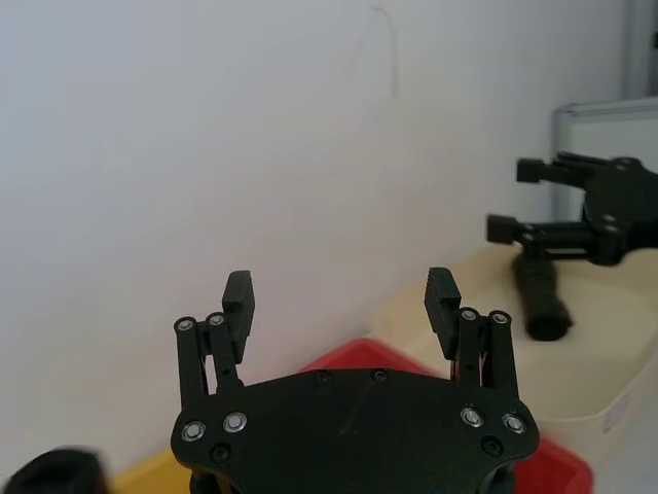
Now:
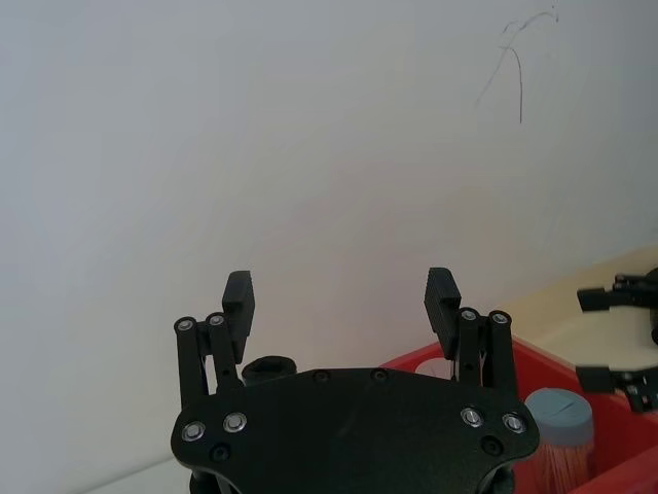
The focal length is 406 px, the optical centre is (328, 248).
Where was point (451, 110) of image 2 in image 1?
[323, 78]
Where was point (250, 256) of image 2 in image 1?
[44, 269]
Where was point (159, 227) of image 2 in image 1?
out of view
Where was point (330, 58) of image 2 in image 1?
out of view
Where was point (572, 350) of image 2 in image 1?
hidden
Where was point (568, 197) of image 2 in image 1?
[443, 184]
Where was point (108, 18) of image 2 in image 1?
out of view
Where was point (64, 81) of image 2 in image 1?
out of view
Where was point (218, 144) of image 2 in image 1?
out of view
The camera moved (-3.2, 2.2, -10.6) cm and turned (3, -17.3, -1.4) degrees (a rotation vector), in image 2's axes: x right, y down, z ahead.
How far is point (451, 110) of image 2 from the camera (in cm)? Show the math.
Same point in image 1: (323, 78)
Lens distortion: small
With the camera's turn undone = (323, 78) rotated by (-3, 17.3, 1.4) degrees = (452, 97)
Shift in y = 97 - 110 = -13 px
Pixels from centre = 97 - 248 = -151 px
Depth = (focal length × move down - pixels from centre × move ahead) / shift = (406 × 2.2 - (-151) × (-10.6)) / (-13) = (893.2 - 1600.6) / (-13) = -707.4 / (-13) = 54.4 cm
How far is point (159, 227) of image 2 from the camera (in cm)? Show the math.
Same point in image 1: out of view, so can't triangulate
Depth ≈ 44.8 cm
